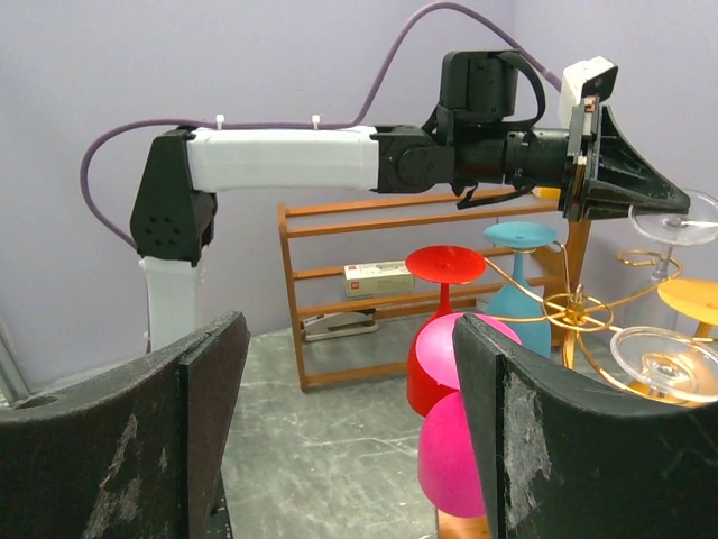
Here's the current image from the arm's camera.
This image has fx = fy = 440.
Camera-to-point at x=614, y=298 range? No need to be exact. Tell me briefly.
It's 829 millimeters away.

Camera-to-point at x=258, y=356 range? No need to be exact. Tell me briefly.
It's 842 millimeters away.

Camera-to-point at x=559, y=454 range? No need to be exact. Tell me briefly.
It's 70 millimeters away.

Camera-to-point at x=405, y=314 range? No need to be exact. Tell me briefly.
It's 932 millimeters away.

Camera-to-point at x=358, y=198 range? No need to be exact. Tell me briefly.
It's 904 millimeters away.

